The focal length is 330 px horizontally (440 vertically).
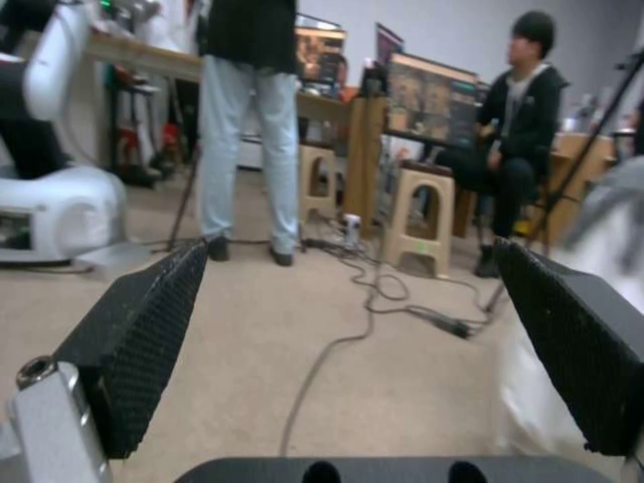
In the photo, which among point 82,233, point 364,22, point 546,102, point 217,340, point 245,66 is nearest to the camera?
point 217,340

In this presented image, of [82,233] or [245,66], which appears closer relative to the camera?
[82,233]

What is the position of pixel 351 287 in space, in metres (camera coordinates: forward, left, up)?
(1.462, -0.130, -0.157)

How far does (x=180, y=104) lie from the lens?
3443 mm

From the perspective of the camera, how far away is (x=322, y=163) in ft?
8.434

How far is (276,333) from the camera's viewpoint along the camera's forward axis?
103.4 cm

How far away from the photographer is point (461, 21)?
14.398 feet

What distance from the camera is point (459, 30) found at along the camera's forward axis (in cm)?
440.3

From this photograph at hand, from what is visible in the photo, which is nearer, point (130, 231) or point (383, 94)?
point (130, 231)

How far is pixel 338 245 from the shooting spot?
1900 millimetres

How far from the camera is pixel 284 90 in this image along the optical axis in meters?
1.492

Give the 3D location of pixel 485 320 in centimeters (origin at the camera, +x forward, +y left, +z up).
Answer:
(138.9, -69.6, -25.8)

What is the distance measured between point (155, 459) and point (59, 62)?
108.0 cm

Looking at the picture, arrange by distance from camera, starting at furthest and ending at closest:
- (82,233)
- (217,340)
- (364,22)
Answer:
(364,22), (82,233), (217,340)

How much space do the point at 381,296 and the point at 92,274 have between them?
3.623ft

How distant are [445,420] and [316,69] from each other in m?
2.462

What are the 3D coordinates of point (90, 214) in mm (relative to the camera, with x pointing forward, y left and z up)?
(1182, 847, 72)

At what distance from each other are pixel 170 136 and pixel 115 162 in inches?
40.23

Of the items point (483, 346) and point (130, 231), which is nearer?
point (483, 346)

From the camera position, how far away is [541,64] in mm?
1888

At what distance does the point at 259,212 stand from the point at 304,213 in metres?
0.312

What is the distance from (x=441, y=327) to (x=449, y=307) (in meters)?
0.208

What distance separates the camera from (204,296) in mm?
1148
